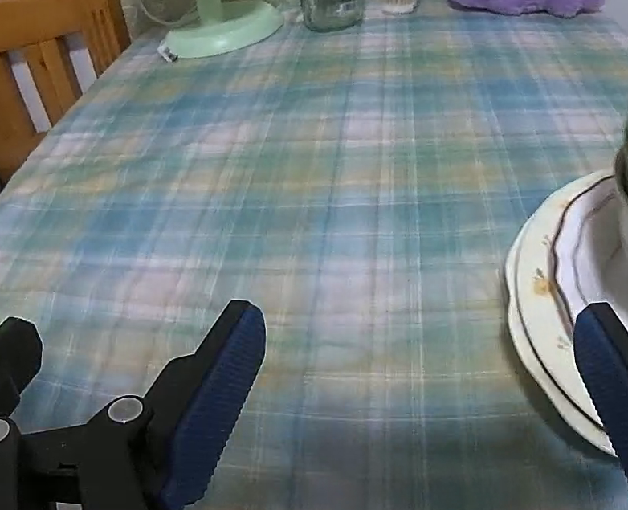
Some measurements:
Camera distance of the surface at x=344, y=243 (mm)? 319 millimetres
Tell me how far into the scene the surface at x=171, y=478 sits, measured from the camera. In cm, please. 7.4 centimetres
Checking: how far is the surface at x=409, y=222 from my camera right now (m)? 0.323 metres
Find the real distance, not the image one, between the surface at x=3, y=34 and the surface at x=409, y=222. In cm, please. 86.1 centimetres
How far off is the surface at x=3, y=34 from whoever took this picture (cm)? 73.2 centimetres
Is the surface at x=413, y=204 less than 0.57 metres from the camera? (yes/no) yes
